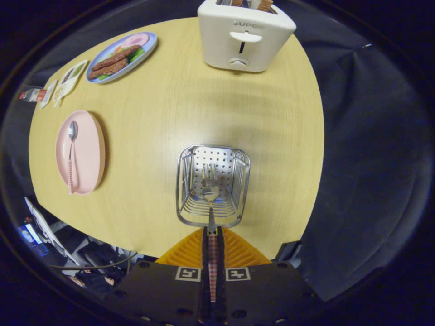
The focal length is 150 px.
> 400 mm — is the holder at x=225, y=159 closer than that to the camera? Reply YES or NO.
YES
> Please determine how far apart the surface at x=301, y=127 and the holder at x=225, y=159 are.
168 mm
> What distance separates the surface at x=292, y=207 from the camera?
263 mm
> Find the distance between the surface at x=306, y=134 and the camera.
245 mm
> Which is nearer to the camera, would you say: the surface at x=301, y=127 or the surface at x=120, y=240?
The surface at x=301, y=127
